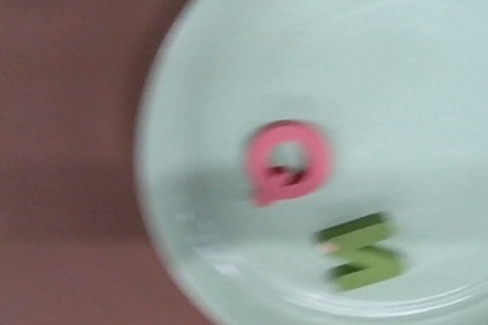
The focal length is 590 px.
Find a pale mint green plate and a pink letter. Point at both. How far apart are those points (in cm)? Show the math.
Pale mint green plate: pixel (481, 46), depth: about 22.0 cm
Pink letter: pixel (275, 183), depth: about 23.7 cm
Difference across the image: about 9.3 cm
Depth difference = 23.7 - 22.0 = 1.7 cm
Distance = sqrt(difference across the image^2 + depth difference^2) = sqrt(9.3^2 + 1.7^2) = 9.5 cm
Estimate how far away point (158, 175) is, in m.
0.219
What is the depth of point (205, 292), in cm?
23.9
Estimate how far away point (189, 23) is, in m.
0.195
